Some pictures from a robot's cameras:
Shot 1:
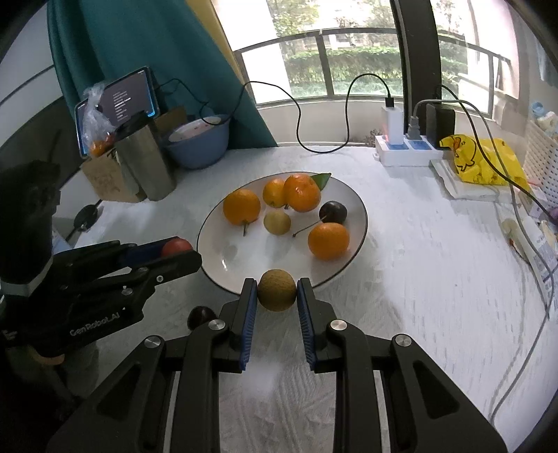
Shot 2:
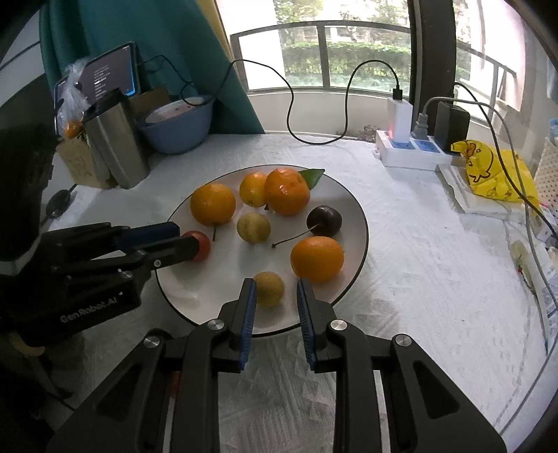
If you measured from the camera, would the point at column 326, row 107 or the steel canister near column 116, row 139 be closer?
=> The steel canister near column 116, row 139.
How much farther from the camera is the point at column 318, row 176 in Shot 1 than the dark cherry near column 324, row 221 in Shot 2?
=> 84 millimetres.
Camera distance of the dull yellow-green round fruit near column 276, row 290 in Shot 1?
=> Roughly 114 millimetres.
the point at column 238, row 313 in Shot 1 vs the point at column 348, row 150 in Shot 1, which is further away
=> The point at column 348, row 150 in Shot 1.
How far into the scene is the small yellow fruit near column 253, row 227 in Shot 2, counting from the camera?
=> Roughly 174 millimetres.
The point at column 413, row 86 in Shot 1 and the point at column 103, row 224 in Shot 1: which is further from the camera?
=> The point at column 103, row 224 in Shot 1.
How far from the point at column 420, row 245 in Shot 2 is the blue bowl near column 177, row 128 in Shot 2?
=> Roughly 375 millimetres.
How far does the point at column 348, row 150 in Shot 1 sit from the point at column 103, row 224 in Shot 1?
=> Roughly 542 millimetres.
